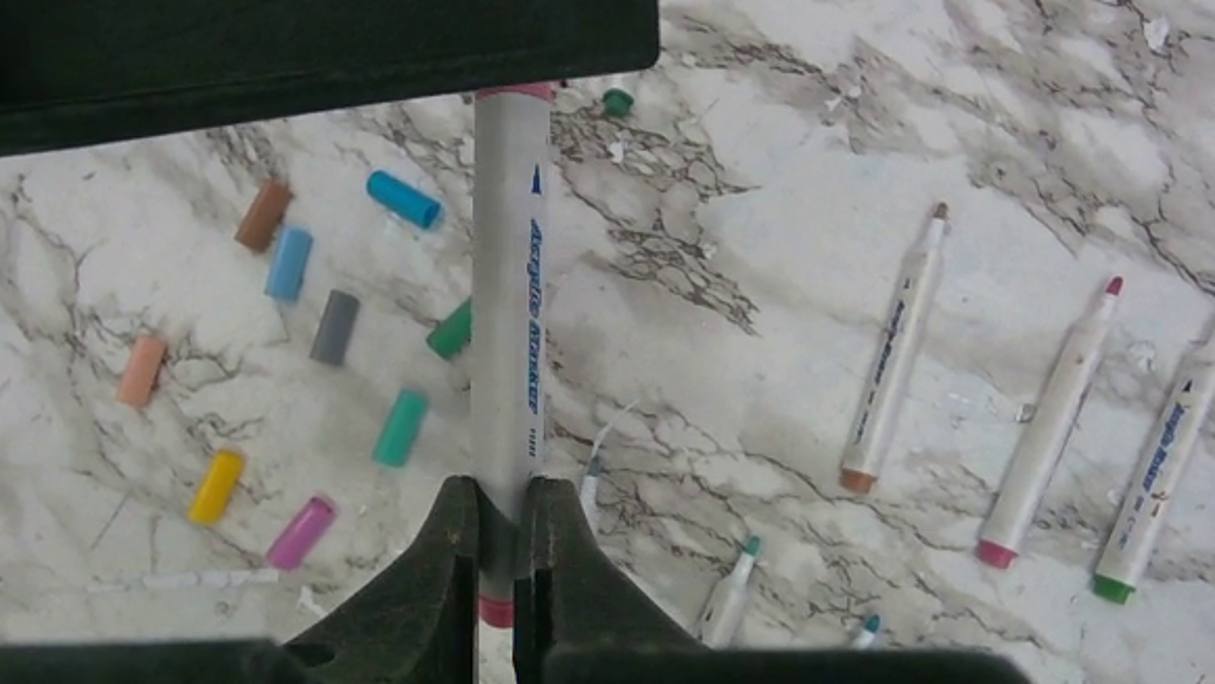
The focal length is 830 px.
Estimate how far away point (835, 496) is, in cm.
30.9
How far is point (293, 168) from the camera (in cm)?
35.8
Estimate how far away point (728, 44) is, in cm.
33.1
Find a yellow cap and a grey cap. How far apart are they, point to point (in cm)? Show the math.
Yellow cap: at (226, 465), depth ≈ 34.5 cm
Grey cap: at (339, 314), depth ≈ 34.1 cm
Offset in the image plane ≈ 7.9 cm
Depth offset = 34.5 − 34.1 = 0.4 cm
Distance = √(offset in the image plane² + depth offset²) = √(7.9² + 0.4²) = 7.9 cm
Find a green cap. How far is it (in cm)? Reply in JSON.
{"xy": [450, 335], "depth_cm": 33.1}
